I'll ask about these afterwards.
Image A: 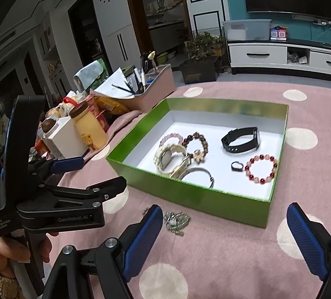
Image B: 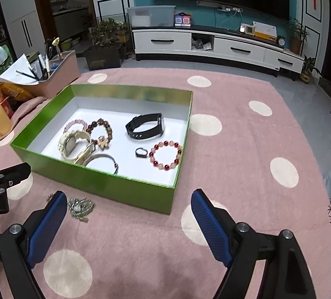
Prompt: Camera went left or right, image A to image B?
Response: right

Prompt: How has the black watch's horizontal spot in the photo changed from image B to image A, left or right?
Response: right

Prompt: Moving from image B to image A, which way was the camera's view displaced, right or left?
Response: left

